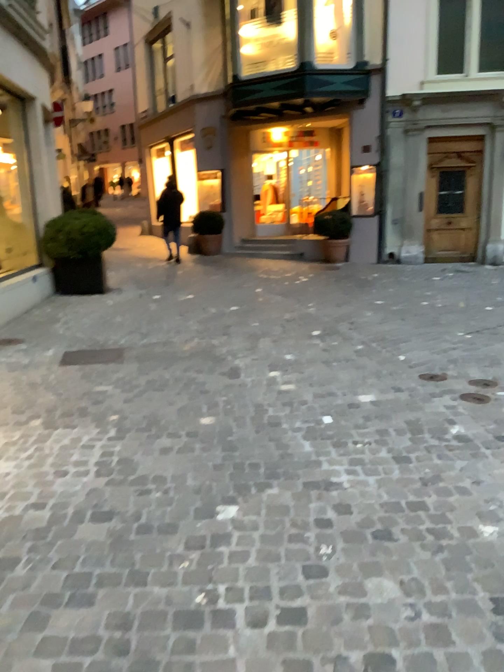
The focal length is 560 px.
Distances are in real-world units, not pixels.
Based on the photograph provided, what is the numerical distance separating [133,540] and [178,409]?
1387mm

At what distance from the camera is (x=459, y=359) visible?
4.48 m

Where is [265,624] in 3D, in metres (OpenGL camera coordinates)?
(0.04, -0.92, -1.75)

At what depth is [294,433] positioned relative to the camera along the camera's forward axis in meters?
3.17

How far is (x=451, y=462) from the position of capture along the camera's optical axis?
2791 millimetres

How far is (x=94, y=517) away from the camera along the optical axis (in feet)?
7.63

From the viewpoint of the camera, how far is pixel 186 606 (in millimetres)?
1819

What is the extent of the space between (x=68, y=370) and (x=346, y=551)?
2890 mm

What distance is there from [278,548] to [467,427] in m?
1.58

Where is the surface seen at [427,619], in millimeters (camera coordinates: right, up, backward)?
(552, -907, -1748)

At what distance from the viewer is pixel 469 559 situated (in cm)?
203

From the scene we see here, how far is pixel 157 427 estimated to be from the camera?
3.23 metres

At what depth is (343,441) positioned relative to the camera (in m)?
3.06

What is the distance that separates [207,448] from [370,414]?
1069mm

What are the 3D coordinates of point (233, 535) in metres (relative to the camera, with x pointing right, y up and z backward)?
(-0.07, -0.81, -2.20)

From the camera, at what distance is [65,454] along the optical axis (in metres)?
2.91

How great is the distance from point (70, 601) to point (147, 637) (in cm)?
32

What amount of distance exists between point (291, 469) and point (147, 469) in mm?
705
